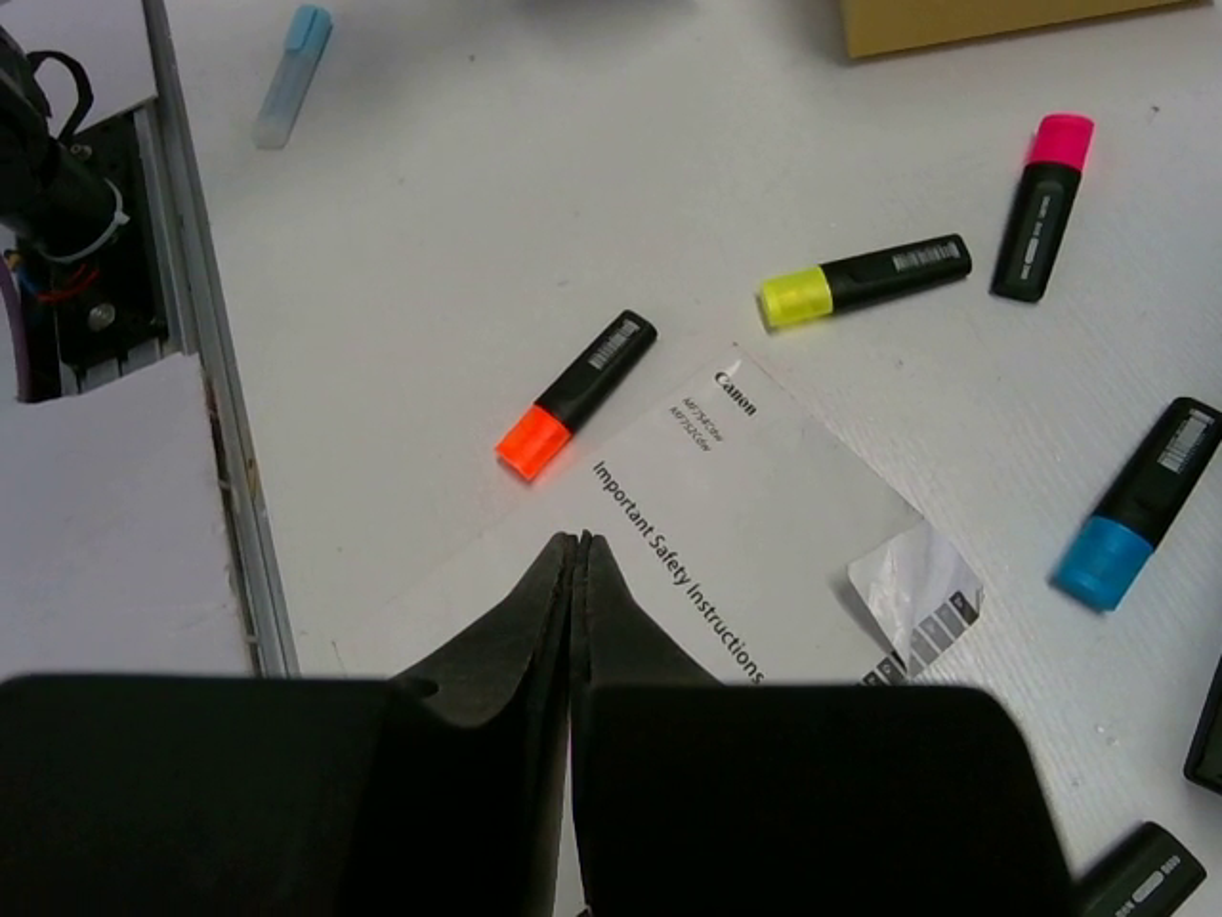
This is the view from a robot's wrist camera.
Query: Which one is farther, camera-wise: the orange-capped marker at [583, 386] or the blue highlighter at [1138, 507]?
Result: the orange-capped marker
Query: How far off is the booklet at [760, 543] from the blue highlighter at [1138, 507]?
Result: 16.1 cm
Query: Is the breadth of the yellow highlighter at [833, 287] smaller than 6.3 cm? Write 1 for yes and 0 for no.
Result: 1
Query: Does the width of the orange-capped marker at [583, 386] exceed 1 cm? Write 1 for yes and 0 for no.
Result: 1
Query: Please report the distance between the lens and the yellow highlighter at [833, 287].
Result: 37.9 cm
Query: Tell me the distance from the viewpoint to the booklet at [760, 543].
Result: 34.0 cm
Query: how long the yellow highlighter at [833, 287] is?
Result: 10.8 cm
